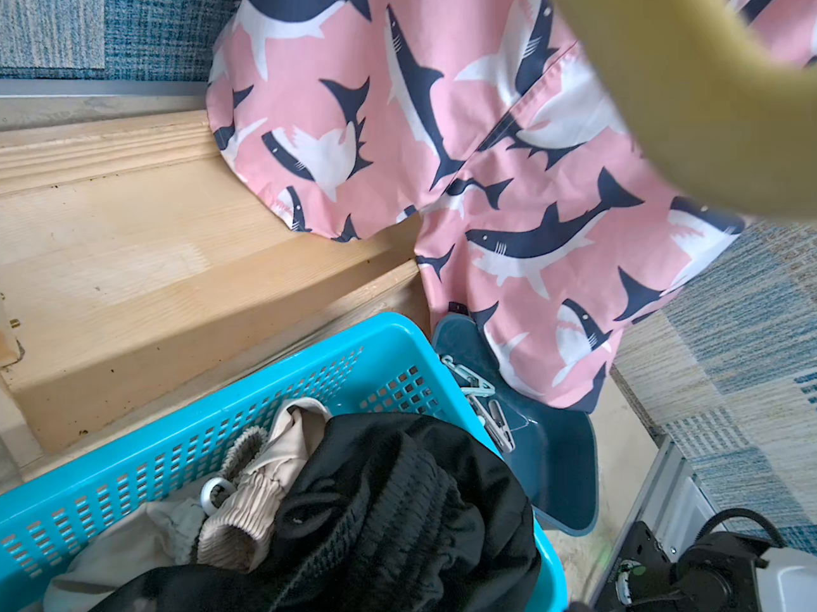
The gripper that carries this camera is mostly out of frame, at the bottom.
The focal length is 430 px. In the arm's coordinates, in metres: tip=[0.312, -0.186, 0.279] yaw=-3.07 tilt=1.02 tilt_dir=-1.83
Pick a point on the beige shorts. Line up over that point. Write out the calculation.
Beige shorts: at (259, 492)
Going straight down, the gripper lands at: (193, 580)
Gap right in the image ≈ 0.014 m
Gap up in the image ≈ 0.044 m
Image right, in the arm's axes = (cos(yaw), sin(yaw)) = (cos(-3.07), sin(-3.07)) = (-0.997, -0.072)
Image up, in the arm's axes = (-sin(yaw), cos(yaw)) = (0.072, -0.997)
Move = gap right × image right + gap up × image up = 0.014 × (-0.997, -0.072) + 0.044 × (0.072, -0.997) = (-0.011, -0.045) m
Goal = tip + move = (0.312, -0.186) + (-0.011, -0.045) = (0.301, -0.231) m
Length of the move = √((-0.011)² + (-0.045)²) = 0.046 m
Lined up to begin with (within 0.02 m)? 0.046 ≥ 0.02, so no
